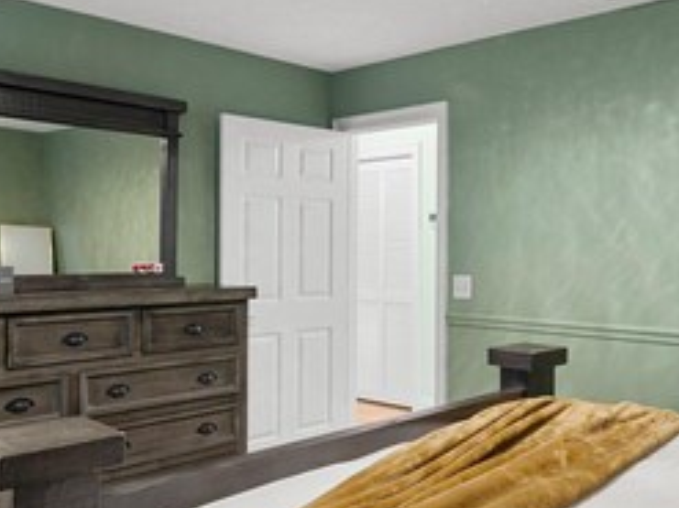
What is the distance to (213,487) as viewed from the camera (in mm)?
1806

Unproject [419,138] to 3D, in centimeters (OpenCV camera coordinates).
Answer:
(65, -90, 595)

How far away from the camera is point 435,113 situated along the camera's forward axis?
426 centimetres

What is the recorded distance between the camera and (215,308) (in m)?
3.89

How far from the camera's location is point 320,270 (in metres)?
4.72

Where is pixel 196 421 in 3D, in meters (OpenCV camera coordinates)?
(-0.61, 0.77, 3.79)

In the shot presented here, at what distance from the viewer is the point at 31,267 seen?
12.5 ft

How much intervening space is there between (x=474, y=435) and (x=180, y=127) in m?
2.95

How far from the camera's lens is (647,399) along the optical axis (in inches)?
128

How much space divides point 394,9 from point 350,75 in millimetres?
1226

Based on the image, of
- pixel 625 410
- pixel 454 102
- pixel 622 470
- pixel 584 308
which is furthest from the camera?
pixel 454 102

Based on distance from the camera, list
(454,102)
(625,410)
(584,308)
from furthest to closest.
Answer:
1. (454,102)
2. (584,308)
3. (625,410)

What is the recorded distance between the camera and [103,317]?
11.7 feet

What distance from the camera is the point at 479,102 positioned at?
13.2 feet

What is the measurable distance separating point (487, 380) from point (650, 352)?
986 mm

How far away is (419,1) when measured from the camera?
3471 mm

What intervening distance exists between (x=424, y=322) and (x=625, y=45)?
9.98ft

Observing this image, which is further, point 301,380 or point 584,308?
point 301,380

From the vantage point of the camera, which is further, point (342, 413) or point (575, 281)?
point (342, 413)

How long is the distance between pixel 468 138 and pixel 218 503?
284cm

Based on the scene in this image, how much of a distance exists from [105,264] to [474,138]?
1922 mm

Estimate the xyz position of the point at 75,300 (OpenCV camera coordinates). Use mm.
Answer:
(-1008, 188, 3442)

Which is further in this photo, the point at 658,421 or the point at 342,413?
the point at 342,413
